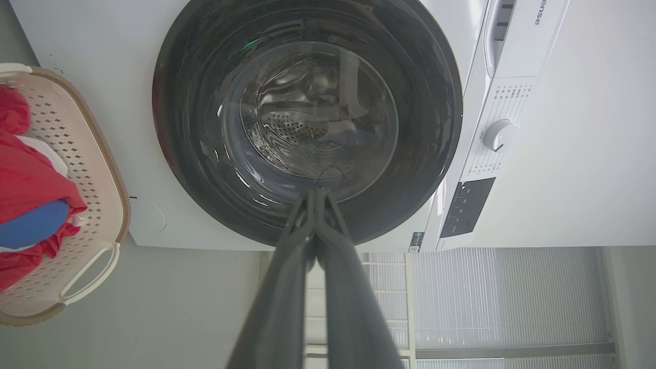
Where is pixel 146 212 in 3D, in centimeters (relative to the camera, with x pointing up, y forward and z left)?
(-7.9, 56.1, 40.2)

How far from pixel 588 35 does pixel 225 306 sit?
4.938 feet

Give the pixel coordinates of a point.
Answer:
[317, 192]

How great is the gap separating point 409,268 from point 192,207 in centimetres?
190.7

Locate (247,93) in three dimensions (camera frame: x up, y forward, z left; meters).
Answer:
(0.149, 0.446, 0.137)

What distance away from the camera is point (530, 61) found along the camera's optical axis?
0.381 meters

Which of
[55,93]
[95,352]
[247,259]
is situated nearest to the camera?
[55,93]

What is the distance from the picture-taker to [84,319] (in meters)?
0.510

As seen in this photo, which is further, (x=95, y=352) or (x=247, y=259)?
(x=247, y=259)

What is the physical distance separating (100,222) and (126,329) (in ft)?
1.237

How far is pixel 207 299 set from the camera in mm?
1053

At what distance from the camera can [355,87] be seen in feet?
1.393

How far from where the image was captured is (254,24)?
0.338m

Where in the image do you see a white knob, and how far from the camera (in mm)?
[499,135], 437 mm

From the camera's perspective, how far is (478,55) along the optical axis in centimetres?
37.6

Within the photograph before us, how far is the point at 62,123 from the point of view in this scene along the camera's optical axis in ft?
1.222

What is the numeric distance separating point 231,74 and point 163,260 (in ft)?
2.200

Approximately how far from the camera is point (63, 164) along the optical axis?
0.400 m

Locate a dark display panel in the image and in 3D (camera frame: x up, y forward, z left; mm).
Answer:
(466, 207), at (-66, 542, -307)

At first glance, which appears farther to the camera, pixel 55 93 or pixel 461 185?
pixel 461 185

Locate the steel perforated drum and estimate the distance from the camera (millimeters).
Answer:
(300, 134), 494 millimeters
